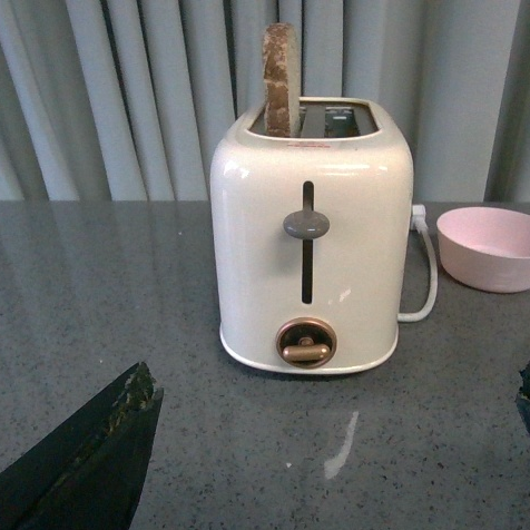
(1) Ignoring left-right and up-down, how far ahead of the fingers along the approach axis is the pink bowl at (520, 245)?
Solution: Only counting the approach direction, the pink bowl at (520, 245) is forward of the fingertip plane by 34.2 cm.
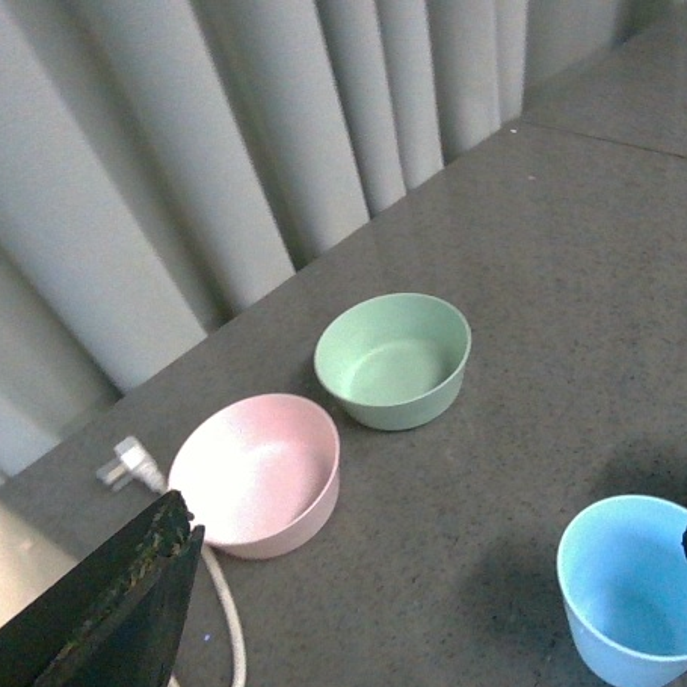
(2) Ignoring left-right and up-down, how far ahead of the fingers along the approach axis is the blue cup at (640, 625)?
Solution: Only counting the approach direction, the blue cup at (640, 625) is forward of the fingertip plane by 13.4 cm.
